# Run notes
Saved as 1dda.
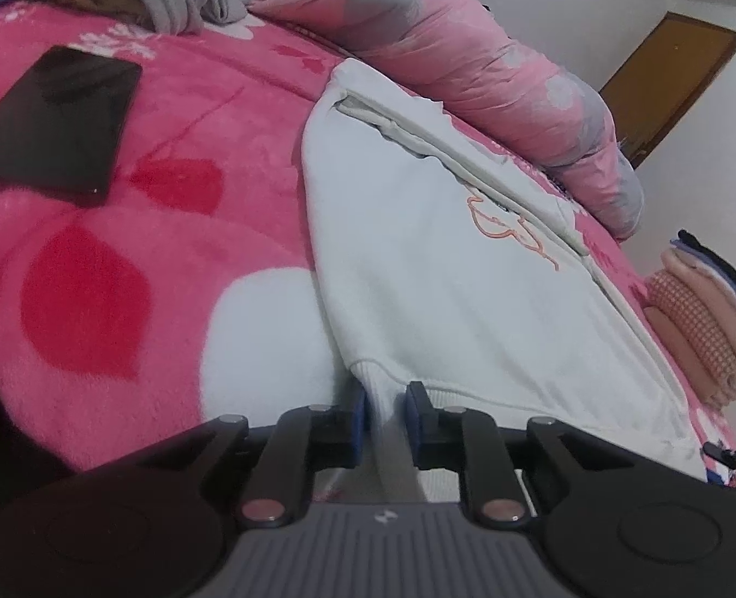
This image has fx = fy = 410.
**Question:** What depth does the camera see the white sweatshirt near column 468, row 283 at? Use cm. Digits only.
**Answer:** 23.8

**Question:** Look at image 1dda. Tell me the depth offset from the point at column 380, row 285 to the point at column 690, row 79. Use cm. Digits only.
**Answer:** 138.8

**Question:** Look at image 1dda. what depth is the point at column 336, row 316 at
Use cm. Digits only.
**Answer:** 16.6

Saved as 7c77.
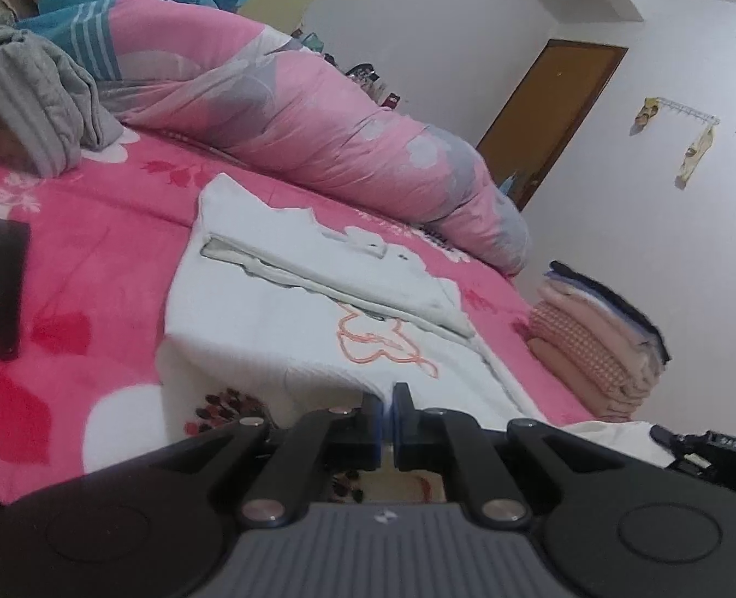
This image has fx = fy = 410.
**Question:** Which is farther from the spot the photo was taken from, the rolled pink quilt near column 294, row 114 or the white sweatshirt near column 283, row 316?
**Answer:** rolled pink quilt

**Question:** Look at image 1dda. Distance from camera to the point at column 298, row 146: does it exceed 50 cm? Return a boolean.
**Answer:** false

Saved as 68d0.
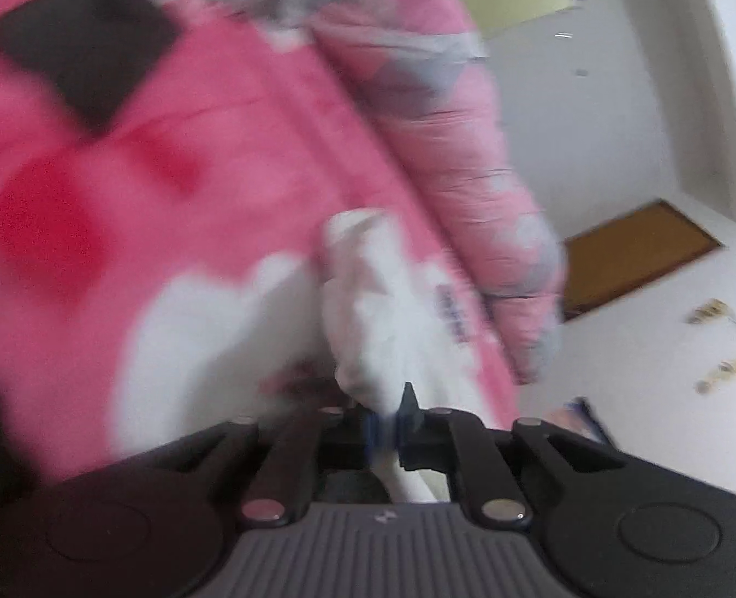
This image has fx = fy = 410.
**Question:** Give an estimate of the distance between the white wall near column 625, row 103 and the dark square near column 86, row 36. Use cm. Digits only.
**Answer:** 318.9

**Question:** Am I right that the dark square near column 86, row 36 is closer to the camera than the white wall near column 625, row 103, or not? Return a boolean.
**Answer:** true

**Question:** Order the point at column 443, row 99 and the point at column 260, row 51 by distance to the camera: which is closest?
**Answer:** point at column 260, row 51

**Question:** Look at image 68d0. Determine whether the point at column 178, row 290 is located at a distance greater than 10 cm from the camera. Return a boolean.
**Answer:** true

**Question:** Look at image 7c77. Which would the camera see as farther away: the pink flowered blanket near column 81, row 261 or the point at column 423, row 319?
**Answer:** point at column 423, row 319

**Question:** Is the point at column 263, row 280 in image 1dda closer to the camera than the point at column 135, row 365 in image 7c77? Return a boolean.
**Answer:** true

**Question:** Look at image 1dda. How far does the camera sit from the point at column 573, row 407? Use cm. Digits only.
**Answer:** 20.6

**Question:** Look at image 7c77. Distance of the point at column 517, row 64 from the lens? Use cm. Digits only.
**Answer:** 263.0

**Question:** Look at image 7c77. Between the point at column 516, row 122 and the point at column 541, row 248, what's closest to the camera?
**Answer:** point at column 541, row 248

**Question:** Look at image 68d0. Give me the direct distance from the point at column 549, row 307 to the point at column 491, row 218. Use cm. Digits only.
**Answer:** 49.3

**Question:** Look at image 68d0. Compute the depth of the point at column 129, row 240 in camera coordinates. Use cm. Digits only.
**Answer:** 12.8

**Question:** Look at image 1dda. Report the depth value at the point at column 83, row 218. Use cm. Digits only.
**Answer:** 11.9

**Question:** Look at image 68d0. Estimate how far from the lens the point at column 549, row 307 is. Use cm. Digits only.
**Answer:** 117.7

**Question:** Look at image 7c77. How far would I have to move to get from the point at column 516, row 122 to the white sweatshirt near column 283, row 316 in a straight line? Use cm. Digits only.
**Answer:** 277.7

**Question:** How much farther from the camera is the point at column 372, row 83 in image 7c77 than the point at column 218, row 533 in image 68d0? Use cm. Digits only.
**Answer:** 232.8

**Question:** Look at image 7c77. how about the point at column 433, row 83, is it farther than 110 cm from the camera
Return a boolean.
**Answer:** true

